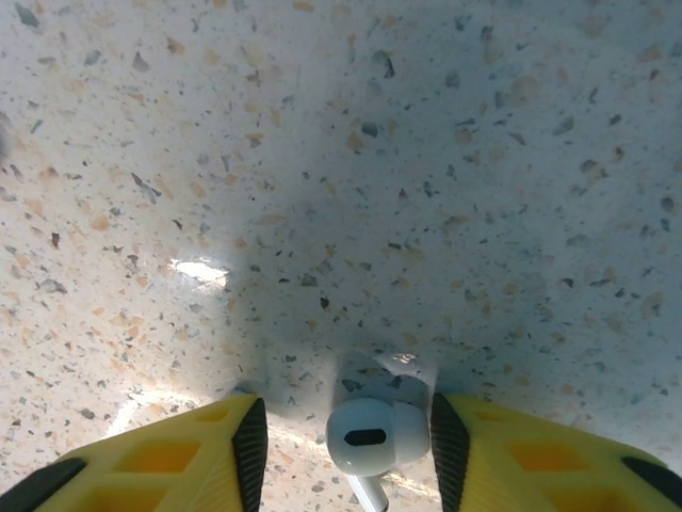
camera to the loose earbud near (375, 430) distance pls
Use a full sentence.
From the lens, the loose earbud near (375, 430) is about 8.5cm away.
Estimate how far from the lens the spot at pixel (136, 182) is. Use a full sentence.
From where the picture was taken, the spot at pixel (136, 182) is about 8.2cm away.
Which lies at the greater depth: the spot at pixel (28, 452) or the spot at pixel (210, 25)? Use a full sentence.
Comparing how far the spot at pixel (28, 452) and the spot at pixel (210, 25) are from the camera, the farther is the spot at pixel (28, 452).
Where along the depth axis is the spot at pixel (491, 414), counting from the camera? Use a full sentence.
The depth of the spot at pixel (491, 414) is 7.7cm.
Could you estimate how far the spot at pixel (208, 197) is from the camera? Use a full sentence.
Looking through the camera, the spot at pixel (208, 197) is about 8.1cm away.
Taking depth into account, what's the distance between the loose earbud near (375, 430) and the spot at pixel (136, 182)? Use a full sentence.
The Euclidean distance from the loose earbud near (375, 430) to the spot at pixel (136, 182) measures 6.9cm.
